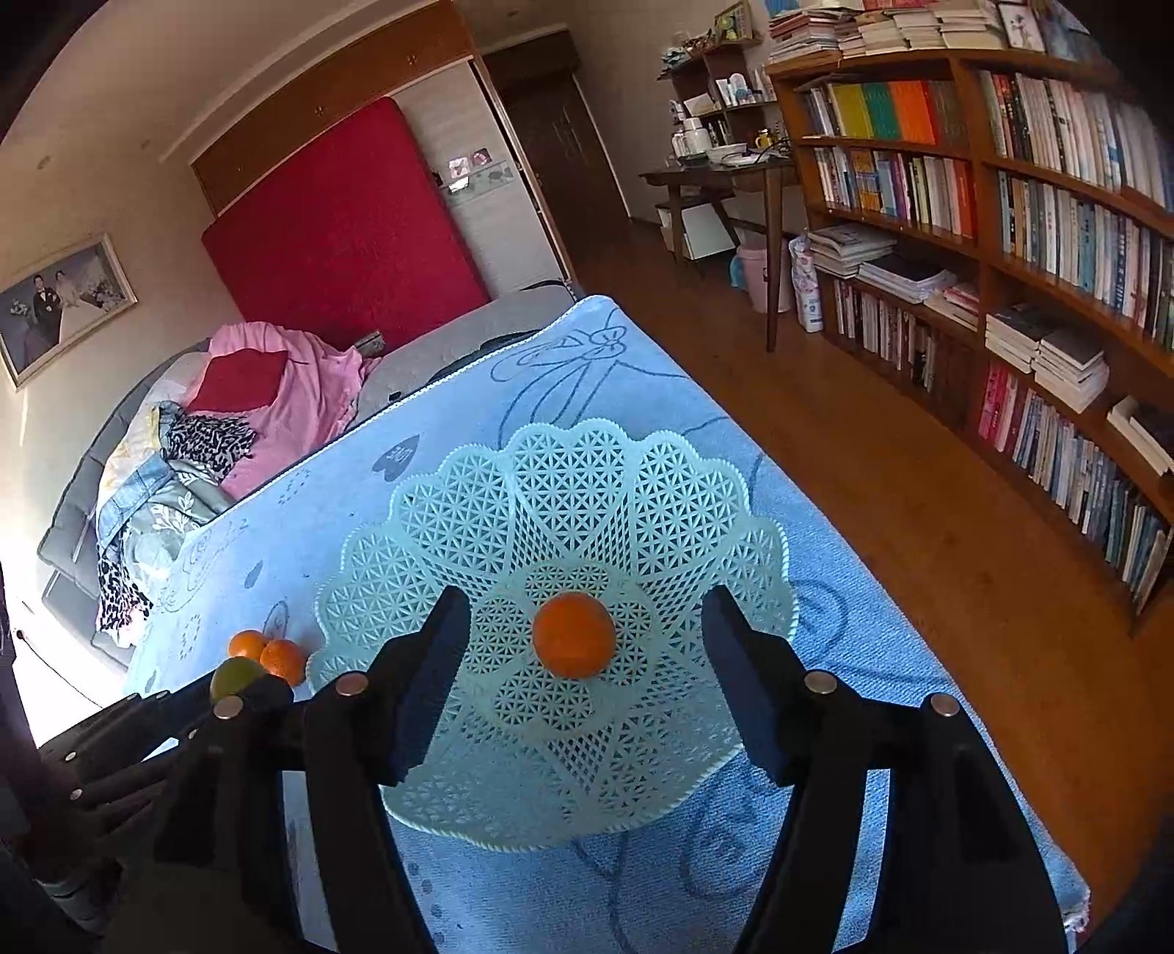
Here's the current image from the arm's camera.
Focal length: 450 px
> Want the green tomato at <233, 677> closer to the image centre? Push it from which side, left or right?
Left.
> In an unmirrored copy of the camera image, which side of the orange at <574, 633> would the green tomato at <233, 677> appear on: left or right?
Left.
